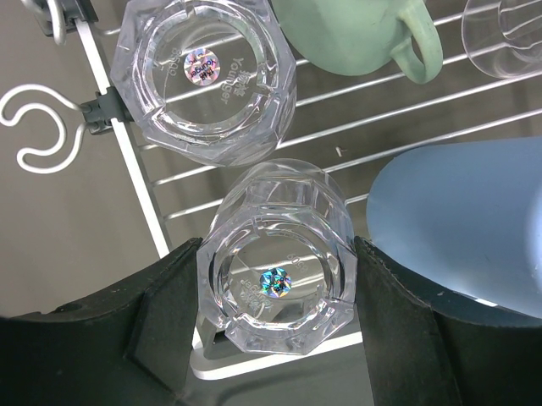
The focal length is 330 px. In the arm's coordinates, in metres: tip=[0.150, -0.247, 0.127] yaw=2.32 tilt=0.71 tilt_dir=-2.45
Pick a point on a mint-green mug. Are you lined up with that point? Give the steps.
Mint-green mug: at (349, 37)
Where the gripper would land if it went straight down: (277, 246)
Offset right in the image ~ 0.038 m
Offset up in the image ~ 0.098 m
Image right, in the arm's axes = (cos(yaw), sin(yaw)) = (cos(2.32), sin(2.32)) = (-0.681, 0.732)
Image up, in the arm's axes = (-sin(yaw), cos(yaw)) = (-0.732, -0.681)
Move = offset right * image right + offset up * image up = 0.038 * (-0.681, 0.732) + 0.098 * (-0.732, -0.681) = (-0.098, -0.039) m
New position = tip + move = (0.150, -0.247) + (-0.098, -0.039) = (0.052, -0.286) m
Length of the move = sqrt((-0.098)**2 + (-0.039)**2) = 0.105 m
Lined up (within 0.02 m)? 0.105 >= 0.02, so no
